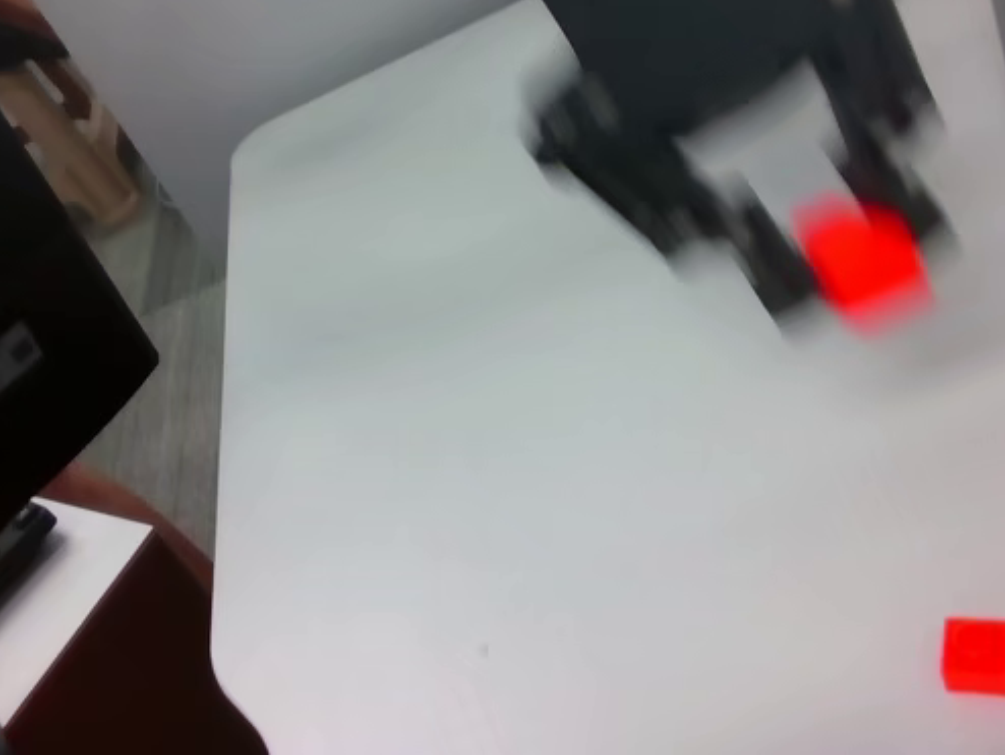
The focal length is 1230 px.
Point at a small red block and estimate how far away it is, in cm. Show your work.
Pixel: (977, 644)
Edge pixels: (977, 693), (982, 622)
Apparent size = √((982 − 977)² + (693 − 622)²) = 71 px
Physical size ≈ 1.7 cm
Depth = focal length × physical size / apparent size = 1230 × 1.7 / 71 = 29.5 cm
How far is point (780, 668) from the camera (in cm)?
32.5
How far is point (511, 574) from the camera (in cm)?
38.7
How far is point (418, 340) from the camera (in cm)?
50.0
